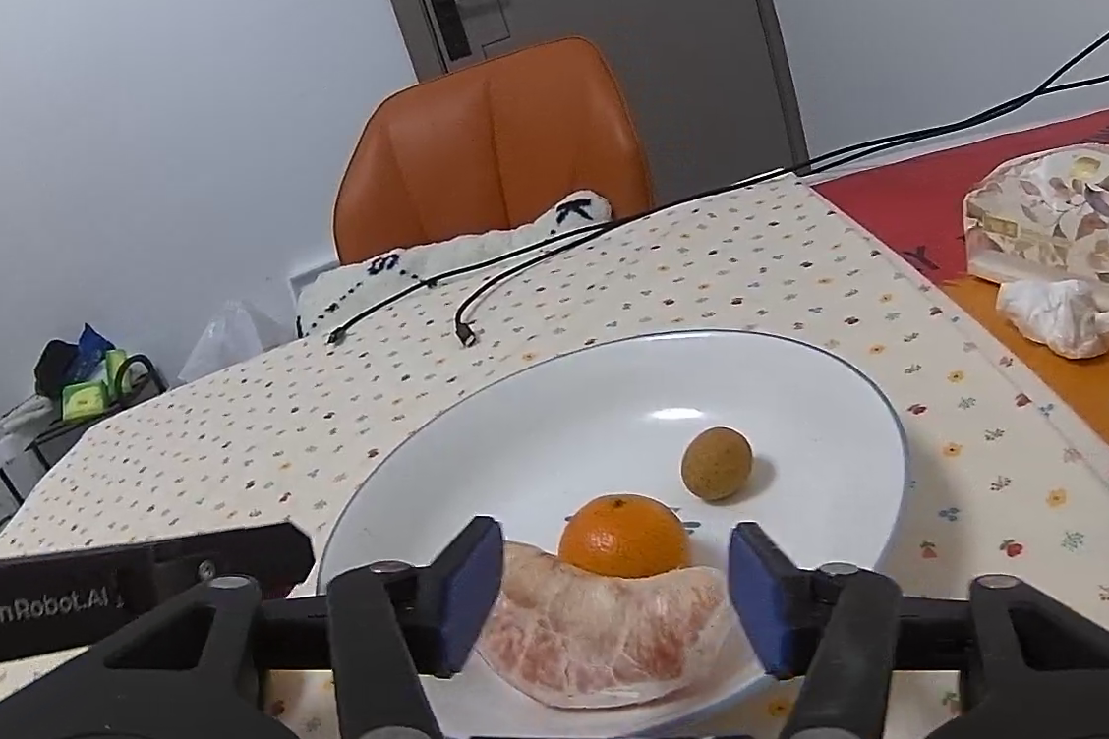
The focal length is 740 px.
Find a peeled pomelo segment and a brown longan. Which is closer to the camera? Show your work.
Peeled pomelo segment: pixel (607, 640), depth: about 19.6 cm
Brown longan: pixel (716, 462), depth: about 26.1 cm
Depths: 19.6 < 26.1
Closer: peeled pomelo segment
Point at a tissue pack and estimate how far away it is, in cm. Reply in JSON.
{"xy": [1101, 235], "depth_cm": 28.3}
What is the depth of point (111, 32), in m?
1.43
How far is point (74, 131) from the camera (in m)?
1.51
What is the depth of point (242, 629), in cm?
7.3
